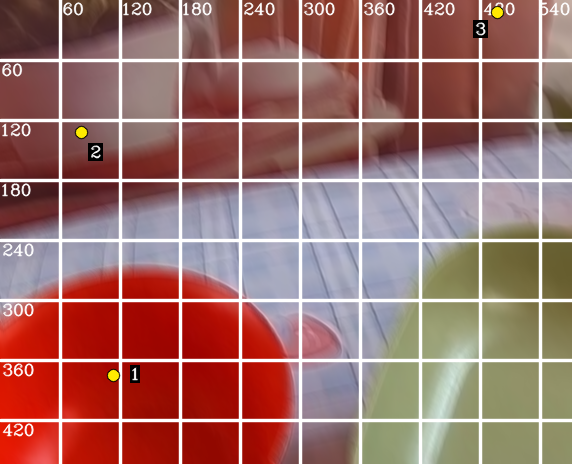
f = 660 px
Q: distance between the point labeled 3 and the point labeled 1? 380 millimetres
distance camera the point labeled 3 455 millimetres
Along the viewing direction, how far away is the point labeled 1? 229 millimetres
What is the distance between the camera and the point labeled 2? 434 millimetres
